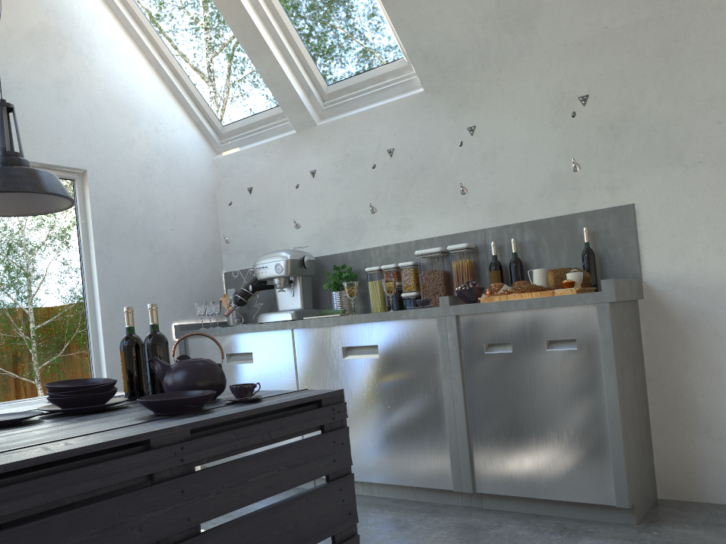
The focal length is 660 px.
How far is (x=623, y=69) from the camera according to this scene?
3.61m

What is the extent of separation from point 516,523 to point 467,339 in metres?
0.90

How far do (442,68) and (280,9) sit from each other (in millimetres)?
1069

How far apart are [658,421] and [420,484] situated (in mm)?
1215

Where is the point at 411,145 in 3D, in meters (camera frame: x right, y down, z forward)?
(0.30, -0.77, 4.23)

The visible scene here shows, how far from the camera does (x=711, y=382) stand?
3371mm

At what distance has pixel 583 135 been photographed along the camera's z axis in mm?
3703

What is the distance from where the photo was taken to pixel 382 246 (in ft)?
14.1

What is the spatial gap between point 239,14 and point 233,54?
471 millimetres

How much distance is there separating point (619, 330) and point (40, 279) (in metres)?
3.15

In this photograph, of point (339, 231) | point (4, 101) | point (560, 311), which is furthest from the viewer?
point (339, 231)

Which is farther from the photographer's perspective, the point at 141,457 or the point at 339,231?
the point at 339,231

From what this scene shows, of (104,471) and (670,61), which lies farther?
(670,61)

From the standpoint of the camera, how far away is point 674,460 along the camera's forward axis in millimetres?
3439

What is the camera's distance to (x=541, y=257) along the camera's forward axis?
379cm

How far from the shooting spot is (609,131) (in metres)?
3.64

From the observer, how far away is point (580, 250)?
3.69 metres

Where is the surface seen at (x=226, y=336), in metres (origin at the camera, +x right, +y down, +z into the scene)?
(-0.90, 0.43, 4.31)

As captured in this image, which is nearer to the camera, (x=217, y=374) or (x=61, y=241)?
(x=217, y=374)

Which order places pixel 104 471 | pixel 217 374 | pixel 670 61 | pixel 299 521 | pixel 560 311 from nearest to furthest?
pixel 104 471
pixel 299 521
pixel 217 374
pixel 560 311
pixel 670 61

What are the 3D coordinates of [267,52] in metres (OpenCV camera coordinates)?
(-0.59, -1.38, 4.29)

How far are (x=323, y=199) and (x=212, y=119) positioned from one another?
1175 millimetres

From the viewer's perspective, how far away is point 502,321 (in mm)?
3336
